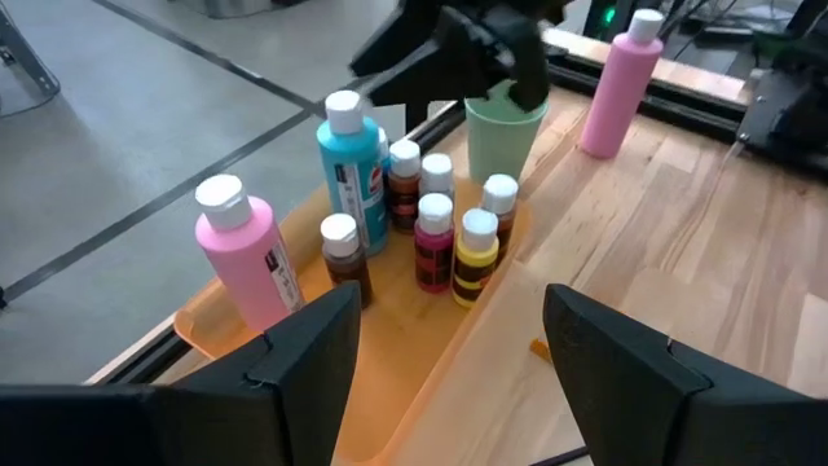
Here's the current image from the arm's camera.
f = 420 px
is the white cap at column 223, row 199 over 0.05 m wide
no

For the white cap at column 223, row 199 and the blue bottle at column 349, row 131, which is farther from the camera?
the blue bottle

